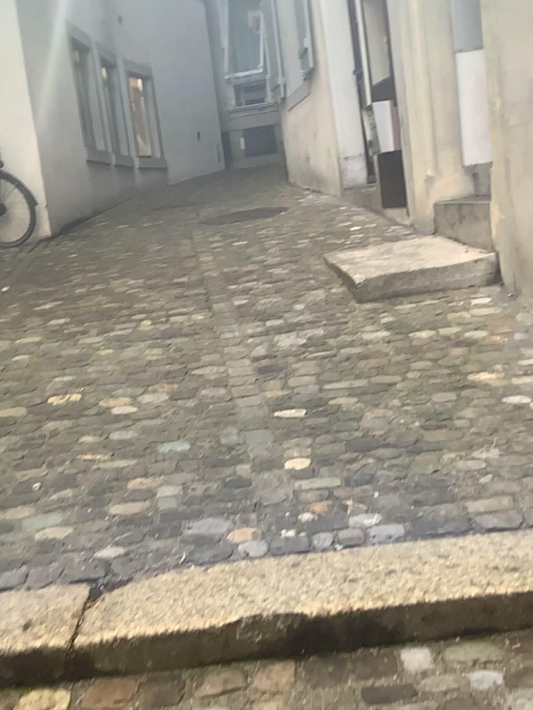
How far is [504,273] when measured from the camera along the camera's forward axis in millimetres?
4142

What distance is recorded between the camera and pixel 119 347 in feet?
13.1

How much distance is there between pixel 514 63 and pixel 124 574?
2.53m

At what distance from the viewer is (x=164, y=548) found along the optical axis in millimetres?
2378

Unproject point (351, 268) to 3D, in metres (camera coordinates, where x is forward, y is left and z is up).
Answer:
(4.53, -0.42, 0.42)

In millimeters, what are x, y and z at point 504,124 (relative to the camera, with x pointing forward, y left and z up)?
(3848, -993, 960)

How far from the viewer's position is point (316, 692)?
73.9 inches

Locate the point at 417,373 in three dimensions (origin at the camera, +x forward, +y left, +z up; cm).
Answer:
(332, -54, -7)

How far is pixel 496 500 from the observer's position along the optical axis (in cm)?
243

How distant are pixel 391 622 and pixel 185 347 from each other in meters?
2.06

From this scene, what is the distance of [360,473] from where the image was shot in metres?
2.66

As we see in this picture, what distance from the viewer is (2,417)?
336 cm

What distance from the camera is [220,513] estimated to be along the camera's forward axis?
2.53 meters

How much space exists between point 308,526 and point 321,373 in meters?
1.10

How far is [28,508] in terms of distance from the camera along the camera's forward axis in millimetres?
2677
